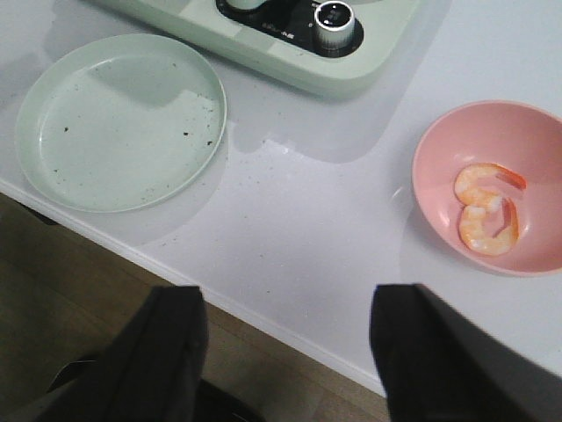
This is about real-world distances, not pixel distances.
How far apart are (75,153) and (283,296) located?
0.733 ft

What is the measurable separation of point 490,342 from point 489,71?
40.0cm

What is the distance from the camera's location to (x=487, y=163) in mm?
360

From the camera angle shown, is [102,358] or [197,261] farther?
[197,261]

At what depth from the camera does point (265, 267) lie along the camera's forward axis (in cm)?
34.5

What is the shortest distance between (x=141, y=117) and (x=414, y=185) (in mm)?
249

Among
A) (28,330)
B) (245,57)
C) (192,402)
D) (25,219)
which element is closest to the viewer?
(192,402)

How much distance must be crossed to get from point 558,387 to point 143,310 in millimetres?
80

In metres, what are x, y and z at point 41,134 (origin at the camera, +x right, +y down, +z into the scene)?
(-0.214, -0.059, 0.395)

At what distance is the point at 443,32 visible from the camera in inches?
17.15

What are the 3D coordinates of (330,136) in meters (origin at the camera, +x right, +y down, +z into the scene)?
(0.047, -0.058, 0.392)

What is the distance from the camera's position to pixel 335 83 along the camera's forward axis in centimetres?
35.2

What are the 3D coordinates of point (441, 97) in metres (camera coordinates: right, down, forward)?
(0.152, -0.096, 0.406)

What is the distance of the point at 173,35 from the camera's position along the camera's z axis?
0.428 meters

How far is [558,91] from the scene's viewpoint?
1.326 ft

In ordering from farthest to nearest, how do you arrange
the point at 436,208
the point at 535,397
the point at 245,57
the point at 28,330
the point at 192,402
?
the point at 28,330
the point at 245,57
the point at 436,208
the point at 192,402
the point at 535,397

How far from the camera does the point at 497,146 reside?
35.3 cm

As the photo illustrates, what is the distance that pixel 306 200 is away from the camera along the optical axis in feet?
1.205

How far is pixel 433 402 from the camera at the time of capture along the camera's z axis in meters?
0.073

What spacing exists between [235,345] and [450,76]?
907 millimetres

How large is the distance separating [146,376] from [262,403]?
3.566 ft

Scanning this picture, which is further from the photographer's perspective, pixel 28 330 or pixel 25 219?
pixel 25 219

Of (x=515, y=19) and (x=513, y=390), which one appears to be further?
(x=515, y=19)
